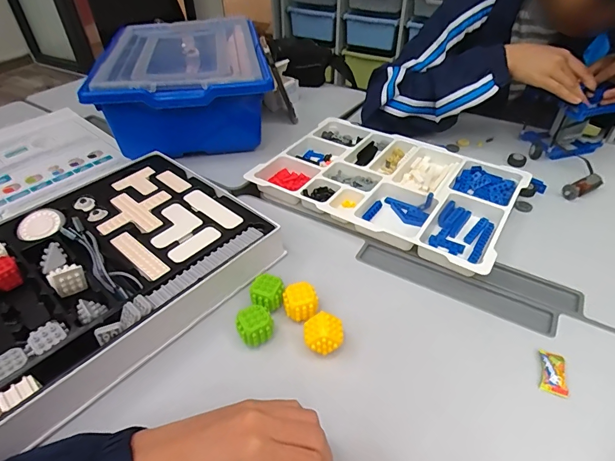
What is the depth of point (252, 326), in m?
0.41
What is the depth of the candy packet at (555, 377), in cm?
39.6
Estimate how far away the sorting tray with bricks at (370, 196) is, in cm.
63.6
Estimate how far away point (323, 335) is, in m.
0.40
